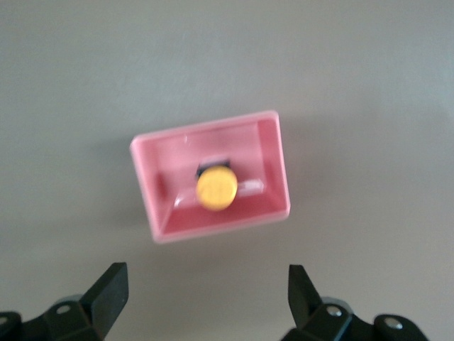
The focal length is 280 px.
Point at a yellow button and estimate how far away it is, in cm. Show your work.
Position in the image: (216, 188)
Edges: (196, 189), (238, 182)
Span in the image = sqrt((238 - 196)^2 + (189 - 182)^2) = 43 px
Real span: about 4.1 cm
Depth = focal length * real span / span in the image = 280 * 4.1 / 43 = 26.7 cm
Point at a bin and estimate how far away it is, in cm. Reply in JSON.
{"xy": [279, 163], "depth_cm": 28.4}
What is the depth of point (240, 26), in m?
0.31
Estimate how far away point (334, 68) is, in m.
0.33
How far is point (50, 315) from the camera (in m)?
0.10
